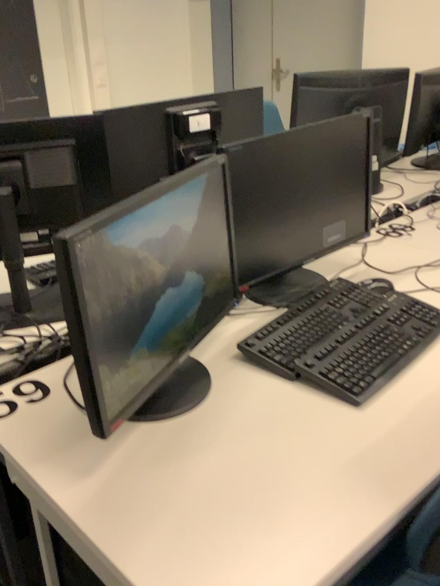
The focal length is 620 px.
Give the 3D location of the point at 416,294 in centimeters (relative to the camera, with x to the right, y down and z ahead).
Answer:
(53, 0, 166)

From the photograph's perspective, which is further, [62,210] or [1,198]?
[62,210]

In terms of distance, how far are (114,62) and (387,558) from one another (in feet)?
13.3

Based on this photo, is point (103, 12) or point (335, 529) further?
point (103, 12)

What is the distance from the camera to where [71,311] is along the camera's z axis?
925 millimetres

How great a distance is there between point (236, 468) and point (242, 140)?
2.78 ft

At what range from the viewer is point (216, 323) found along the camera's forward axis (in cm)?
146

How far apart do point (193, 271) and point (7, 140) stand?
0.61m

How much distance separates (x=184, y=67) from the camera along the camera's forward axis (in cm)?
491

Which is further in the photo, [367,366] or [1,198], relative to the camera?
[1,198]

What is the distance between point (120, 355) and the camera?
42.0 inches

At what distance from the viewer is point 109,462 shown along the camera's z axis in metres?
1.10

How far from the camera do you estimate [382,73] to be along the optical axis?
2582mm

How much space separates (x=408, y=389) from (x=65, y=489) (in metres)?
0.70

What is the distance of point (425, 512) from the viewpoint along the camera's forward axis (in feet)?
3.09

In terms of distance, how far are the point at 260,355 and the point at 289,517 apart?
0.44 metres

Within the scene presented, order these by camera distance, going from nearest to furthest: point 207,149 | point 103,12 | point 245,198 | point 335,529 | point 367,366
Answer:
point 335,529 < point 367,366 < point 245,198 < point 207,149 < point 103,12

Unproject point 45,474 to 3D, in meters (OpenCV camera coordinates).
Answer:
(-0.30, 0.32, 1.08)

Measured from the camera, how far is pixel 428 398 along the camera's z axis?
124cm

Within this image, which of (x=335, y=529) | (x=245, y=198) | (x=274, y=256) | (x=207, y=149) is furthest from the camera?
(x=207, y=149)

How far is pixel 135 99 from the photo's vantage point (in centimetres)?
467

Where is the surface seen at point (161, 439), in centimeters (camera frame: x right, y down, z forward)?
(-11, 27, 115)

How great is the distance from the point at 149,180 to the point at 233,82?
331 cm
